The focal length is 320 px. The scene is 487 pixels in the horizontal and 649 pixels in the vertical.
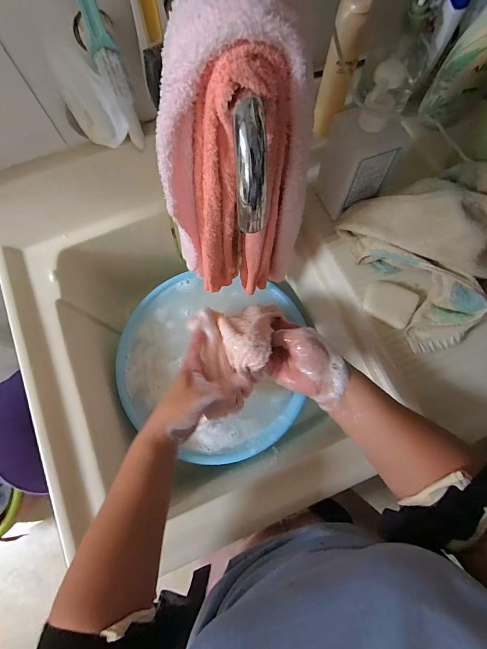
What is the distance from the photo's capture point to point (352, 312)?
19.39 inches

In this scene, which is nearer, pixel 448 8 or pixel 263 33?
pixel 263 33

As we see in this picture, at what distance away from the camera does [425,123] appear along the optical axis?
1.721 ft

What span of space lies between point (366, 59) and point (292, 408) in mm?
558

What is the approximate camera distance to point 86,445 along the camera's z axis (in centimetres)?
45.6

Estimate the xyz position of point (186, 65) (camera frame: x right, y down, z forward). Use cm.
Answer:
(-3.5, -16.1, 20.0)

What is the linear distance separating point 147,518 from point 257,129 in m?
0.354

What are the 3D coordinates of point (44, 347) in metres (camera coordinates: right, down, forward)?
(-0.304, 0.035, 0.488)

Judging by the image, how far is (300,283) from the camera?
600 mm

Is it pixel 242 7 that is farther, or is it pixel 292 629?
pixel 292 629

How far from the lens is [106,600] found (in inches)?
10.61

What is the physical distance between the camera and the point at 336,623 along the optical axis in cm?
21.7

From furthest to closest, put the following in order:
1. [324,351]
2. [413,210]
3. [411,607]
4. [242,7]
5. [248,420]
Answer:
1. [248,420]
2. [413,210]
3. [324,351]
4. [411,607]
5. [242,7]

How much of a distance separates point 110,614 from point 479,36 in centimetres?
74.8

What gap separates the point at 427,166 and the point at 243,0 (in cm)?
48.1

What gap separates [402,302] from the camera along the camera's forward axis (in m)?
0.454

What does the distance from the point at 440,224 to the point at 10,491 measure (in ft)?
4.419

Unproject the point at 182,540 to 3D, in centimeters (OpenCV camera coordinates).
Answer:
(-7.8, 27.7, 41.3)

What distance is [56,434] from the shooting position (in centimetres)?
44.8

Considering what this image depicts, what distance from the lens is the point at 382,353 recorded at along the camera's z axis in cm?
46.0

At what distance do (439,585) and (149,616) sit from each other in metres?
0.246

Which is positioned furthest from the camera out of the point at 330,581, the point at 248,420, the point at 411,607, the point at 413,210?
the point at 248,420

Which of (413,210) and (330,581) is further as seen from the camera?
(413,210)
